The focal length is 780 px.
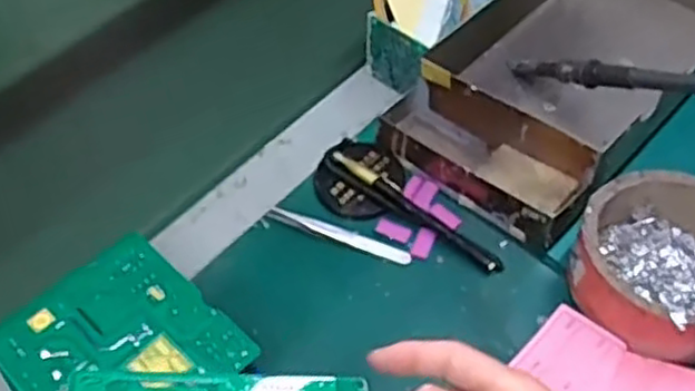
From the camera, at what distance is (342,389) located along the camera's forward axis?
311mm

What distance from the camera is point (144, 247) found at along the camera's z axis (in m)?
0.52

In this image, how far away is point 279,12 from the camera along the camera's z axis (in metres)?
0.73

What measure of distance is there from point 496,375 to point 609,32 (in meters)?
0.46

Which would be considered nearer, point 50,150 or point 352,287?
point 352,287

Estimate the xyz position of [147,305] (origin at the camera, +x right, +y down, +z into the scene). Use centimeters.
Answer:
(-12.5, 6.9, 49.5)

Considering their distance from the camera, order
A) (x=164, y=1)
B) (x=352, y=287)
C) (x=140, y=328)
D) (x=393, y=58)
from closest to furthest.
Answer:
(x=140, y=328) < (x=352, y=287) < (x=393, y=58) < (x=164, y=1)

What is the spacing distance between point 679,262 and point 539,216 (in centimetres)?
10.6

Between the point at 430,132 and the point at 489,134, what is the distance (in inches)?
2.30

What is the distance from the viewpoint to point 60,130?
66.9cm

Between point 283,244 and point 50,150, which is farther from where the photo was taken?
point 50,150

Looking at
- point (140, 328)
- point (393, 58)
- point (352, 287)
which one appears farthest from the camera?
point (393, 58)

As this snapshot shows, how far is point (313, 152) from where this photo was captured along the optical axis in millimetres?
627

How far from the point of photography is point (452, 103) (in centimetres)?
60.7

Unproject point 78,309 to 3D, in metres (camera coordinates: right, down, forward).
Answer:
(-0.169, 0.071, 0.495)

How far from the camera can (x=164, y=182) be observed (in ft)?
2.13

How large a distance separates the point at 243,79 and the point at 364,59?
10.8 centimetres

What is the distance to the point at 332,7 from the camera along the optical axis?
0.73 meters

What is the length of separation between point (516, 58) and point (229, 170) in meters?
0.27

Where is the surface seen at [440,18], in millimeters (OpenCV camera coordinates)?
(80, -151, 666)

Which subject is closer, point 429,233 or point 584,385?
point 584,385

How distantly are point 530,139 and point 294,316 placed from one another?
8.40 inches

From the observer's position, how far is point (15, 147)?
660 mm
